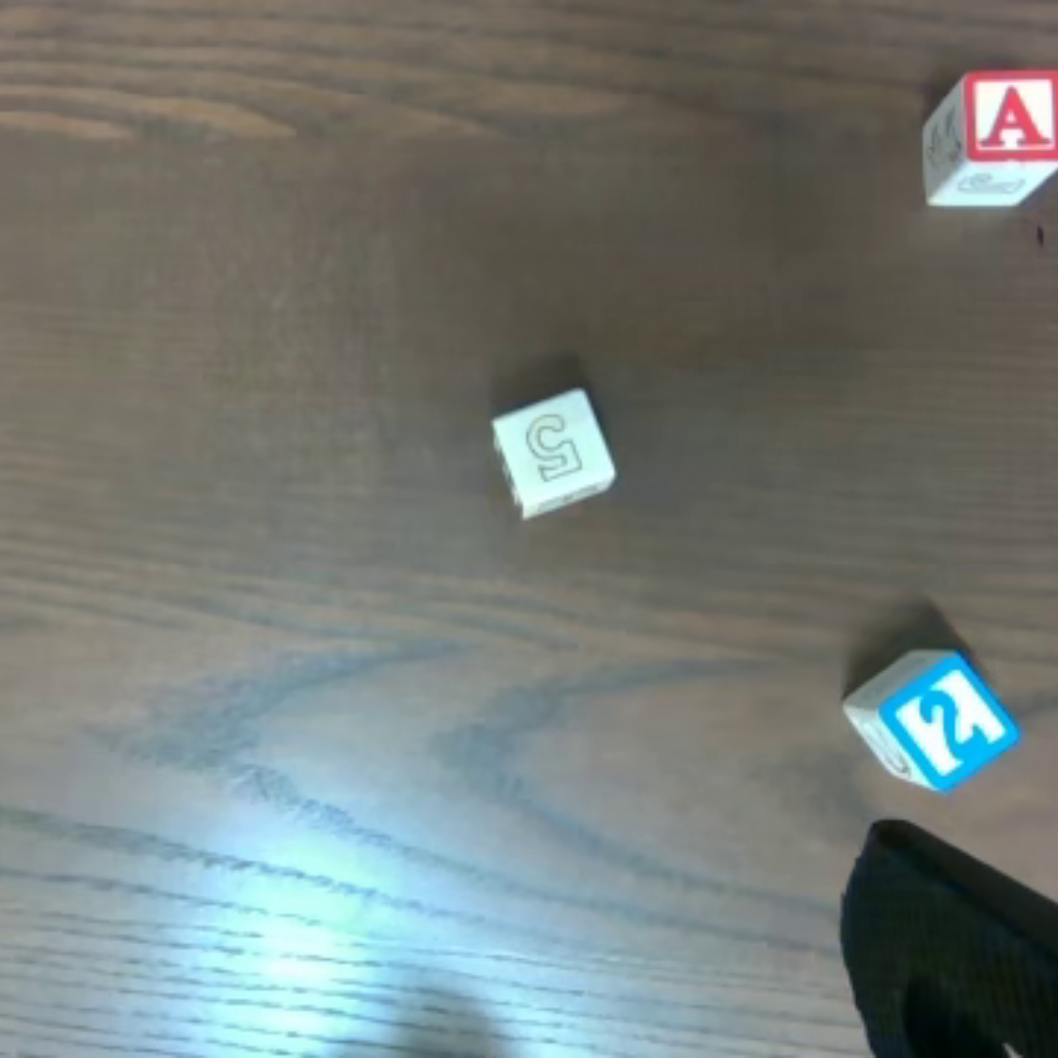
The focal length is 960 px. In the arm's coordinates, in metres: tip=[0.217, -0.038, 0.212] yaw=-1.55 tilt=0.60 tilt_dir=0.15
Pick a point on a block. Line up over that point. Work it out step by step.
Block: at (994, 136)
Going straight down, the gripper lands at: (454, 721)
Error right in the image ≈ 0.166 m
Error up in the image ≈ 0.179 m
Image right, in the arm's axes = (cos(yaw), sin(yaw)) = (cos(-1.55), sin(-1.55)) = (0.021, -1.000)
Image up, in the arm's axes = (-sin(yaw), cos(yaw)) = (1.000, 0.021)
Move = error right * image right + error up * image up = 0.166 * (0.021, -1.000) + 0.179 * (1.000, 0.021) = (0.182, -0.162) m
New position = tip + move = (0.217, -0.038) + (0.182, -0.162) = (0.399, -0.200) m
Distance to move = sqrt(0.182^2 + (-0.162)^2) = 0.244 m
Lined up before the move (within 0.02 m)? 0.244 >= 0.02, so no
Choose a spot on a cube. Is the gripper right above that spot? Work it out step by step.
Cube: at (551, 445)
Going straight down, the gripper lands at: (454, 721)
Error right in the image ≈ 0.030 m
Error up in the image ≈ 0.085 m
Image right, in the arm's axes = (cos(yaw), sin(yaw)) = (cos(-1.55), sin(-1.55)) = (0.021, -1.000)
Image up, in the arm's axes = (-sin(yaw), cos(yaw)) = (1.000, 0.021)
Move = error right * image right + error up * image up = 0.030 * (0.021, -1.000) + 0.085 * (1.000, 0.021) = (0.086, -0.028) m
New position = tip + move = (0.217, -0.038) + (0.086, -0.028) = (0.303, -0.066) m
Distance to move = sqrt(0.086^2 + (-0.028)^2) = 0.090 m
Lined up (within 0.02 m)? 0.090 >= 0.02, so no
